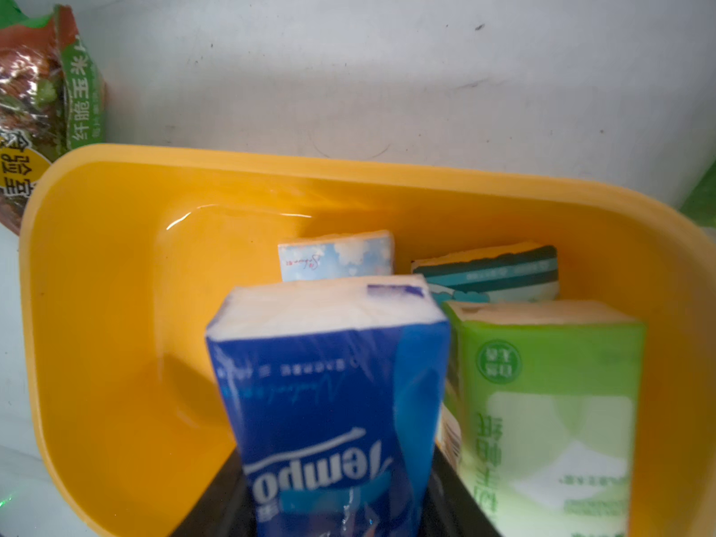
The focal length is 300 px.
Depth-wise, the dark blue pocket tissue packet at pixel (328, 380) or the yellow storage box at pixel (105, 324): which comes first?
The dark blue pocket tissue packet

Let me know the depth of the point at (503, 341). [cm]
9.3 cm

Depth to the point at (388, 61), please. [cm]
13.9 cm

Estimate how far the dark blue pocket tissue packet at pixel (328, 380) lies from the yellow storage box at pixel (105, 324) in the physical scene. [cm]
16.1 cm

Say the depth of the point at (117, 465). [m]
0.147 m

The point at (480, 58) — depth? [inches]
5.3 in

